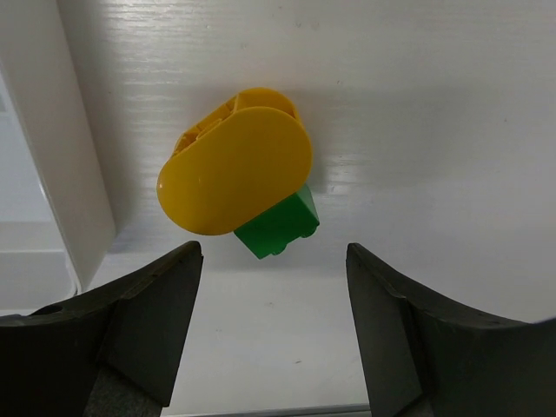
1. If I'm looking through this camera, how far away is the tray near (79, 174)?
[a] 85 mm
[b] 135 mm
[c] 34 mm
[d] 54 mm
b
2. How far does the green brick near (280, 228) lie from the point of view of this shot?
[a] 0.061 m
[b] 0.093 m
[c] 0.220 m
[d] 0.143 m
d
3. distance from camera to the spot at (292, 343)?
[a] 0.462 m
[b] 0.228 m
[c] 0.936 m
b
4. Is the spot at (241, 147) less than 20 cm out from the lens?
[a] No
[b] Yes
b
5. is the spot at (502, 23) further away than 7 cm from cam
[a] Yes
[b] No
a
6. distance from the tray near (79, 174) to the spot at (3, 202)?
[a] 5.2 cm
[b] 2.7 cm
a
